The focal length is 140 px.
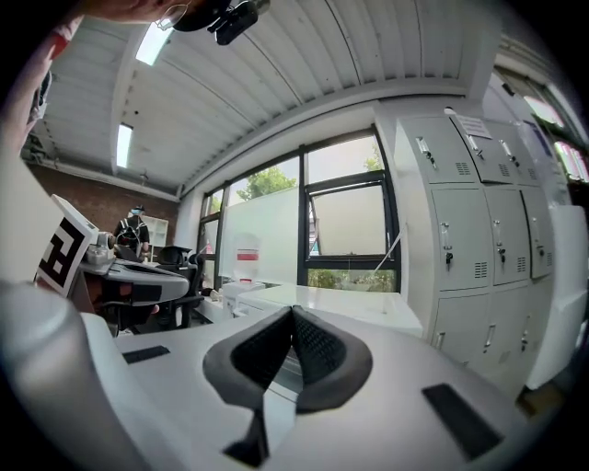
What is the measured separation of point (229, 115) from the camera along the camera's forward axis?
1378 millimetres

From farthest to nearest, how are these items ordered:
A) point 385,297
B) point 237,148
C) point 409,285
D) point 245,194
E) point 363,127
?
point 245,194
point 237,148
point 363,127
point 409,285
point 385,297

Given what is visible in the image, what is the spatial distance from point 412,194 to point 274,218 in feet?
4.858

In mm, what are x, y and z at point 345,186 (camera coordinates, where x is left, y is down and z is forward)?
(-552, -557, 1384)

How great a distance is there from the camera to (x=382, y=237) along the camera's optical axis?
121.3 centimetres

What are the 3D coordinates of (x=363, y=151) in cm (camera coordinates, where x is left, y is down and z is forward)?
(-77.8, -98.0, 132.2)

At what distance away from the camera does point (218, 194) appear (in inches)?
106.29

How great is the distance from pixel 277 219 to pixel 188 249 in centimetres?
106.7

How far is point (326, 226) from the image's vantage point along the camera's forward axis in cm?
152.5

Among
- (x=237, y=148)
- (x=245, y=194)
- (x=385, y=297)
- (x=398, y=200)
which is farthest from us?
(x=245, y=194)

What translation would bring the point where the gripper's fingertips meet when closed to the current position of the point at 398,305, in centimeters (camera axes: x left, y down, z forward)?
(-24.4, 9.9, 14.6)

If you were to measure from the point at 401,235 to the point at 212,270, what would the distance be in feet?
9.648

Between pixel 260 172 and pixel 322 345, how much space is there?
7.822 feet

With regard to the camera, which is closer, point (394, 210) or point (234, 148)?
point (394, 210)

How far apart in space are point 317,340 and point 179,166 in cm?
359.9

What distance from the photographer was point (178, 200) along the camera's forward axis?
3.058 m

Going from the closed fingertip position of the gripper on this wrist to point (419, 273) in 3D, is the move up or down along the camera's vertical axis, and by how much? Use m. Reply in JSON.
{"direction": "down", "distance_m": 0.131}

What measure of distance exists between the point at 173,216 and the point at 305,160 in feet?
11.921

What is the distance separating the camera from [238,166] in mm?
2082

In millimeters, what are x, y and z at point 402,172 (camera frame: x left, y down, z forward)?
(-713, -433, 727)

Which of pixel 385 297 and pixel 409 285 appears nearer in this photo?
pixel 385 297

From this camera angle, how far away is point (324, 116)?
124.7cm

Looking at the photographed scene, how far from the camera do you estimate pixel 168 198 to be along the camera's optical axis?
9.348ft

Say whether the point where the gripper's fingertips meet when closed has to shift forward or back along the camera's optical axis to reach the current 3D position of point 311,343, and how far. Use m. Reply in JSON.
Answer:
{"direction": "back", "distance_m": 0.025}

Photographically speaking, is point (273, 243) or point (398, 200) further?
point (273, 243)

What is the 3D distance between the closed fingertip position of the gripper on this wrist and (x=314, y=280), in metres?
1.458

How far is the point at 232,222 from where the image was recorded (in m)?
2.243
